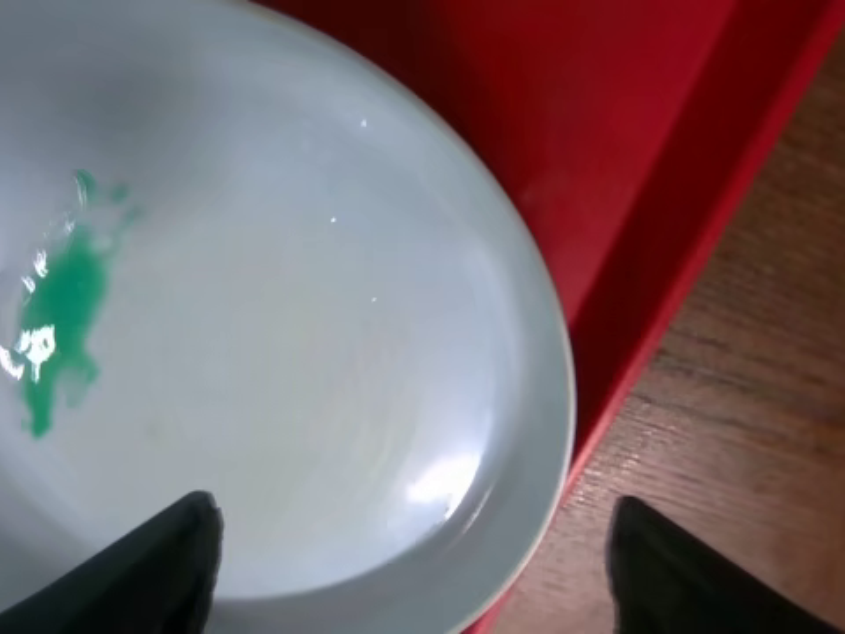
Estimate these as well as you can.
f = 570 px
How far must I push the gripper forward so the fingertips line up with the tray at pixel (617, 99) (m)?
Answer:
Approximately 0.062 m.
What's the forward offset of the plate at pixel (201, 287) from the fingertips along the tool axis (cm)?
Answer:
Approximately 5.8 cm.
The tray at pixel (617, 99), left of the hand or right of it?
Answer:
Right.
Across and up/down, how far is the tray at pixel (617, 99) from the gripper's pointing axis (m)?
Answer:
0.045 m right / 0.062 m up.
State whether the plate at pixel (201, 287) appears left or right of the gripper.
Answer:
Left.
